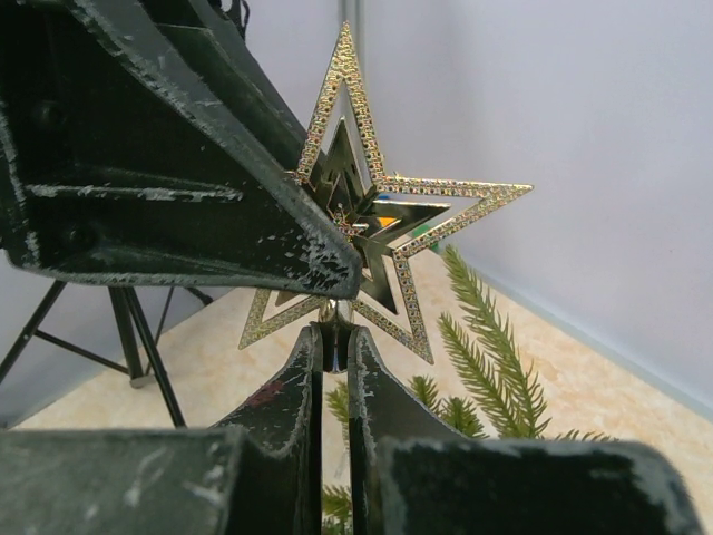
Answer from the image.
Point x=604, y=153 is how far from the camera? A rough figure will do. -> 0.61 meters
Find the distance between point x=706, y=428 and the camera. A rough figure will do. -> 0.63 meters
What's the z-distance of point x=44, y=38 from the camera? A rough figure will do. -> 0.10 meters
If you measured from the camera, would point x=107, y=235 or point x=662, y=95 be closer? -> point x=107, y=235
